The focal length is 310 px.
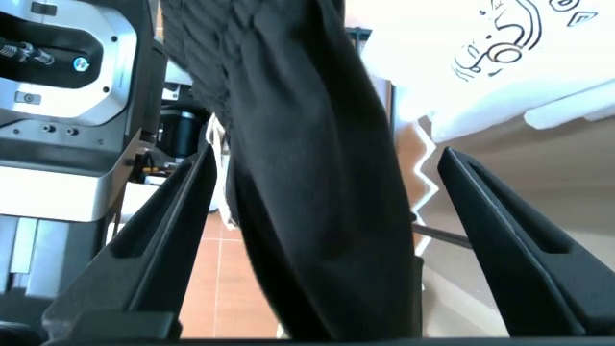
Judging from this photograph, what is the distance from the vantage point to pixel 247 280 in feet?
4.000

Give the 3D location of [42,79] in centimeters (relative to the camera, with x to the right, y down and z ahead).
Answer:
(-28.8, -10.4, 33.4)

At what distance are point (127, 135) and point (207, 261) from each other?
922mm

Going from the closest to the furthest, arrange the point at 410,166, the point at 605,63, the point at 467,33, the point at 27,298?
the point at 27,298 → the point at 605,63 → the point at 467,33 → the point at 410,166

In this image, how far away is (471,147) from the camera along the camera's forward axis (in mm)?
1048

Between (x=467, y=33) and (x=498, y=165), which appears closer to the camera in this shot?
(x=467, y=33)

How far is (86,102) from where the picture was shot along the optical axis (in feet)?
1.099

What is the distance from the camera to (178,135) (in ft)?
3.126

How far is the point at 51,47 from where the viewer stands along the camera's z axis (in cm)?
34.3

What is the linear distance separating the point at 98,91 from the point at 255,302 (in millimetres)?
1073

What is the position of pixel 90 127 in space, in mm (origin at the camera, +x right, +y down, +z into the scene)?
(-239, -52, 342)

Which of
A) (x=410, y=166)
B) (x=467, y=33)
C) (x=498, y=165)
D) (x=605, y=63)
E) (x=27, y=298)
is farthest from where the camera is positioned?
(x=410, y=166)

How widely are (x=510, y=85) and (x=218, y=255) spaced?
1077 millimetres

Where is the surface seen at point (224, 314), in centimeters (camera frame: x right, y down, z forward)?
(-31.2, 55.4, 120.4)

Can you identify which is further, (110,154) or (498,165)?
(498,165)

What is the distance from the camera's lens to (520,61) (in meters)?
0.600

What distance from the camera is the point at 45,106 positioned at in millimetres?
324

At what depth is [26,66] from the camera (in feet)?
1.085

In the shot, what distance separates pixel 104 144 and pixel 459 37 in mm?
702

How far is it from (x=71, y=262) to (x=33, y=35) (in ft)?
0.826

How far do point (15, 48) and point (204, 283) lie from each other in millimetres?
1033

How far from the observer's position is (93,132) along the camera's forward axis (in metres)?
0.343

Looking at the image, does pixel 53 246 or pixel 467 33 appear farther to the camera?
pixel 467 33
